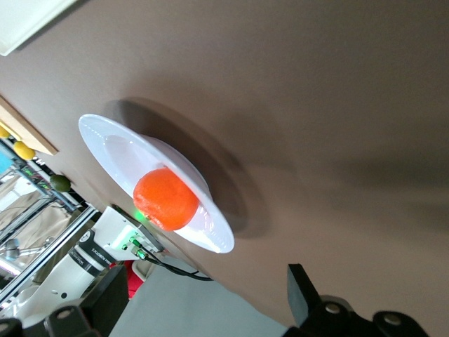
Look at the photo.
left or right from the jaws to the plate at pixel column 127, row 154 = left
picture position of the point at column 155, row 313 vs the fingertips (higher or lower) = lower
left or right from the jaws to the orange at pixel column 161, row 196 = left
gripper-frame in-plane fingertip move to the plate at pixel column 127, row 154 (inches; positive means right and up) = [-4, 2]
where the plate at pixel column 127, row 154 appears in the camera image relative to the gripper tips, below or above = above
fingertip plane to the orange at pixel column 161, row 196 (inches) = 5
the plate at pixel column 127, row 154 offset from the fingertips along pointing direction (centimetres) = 17
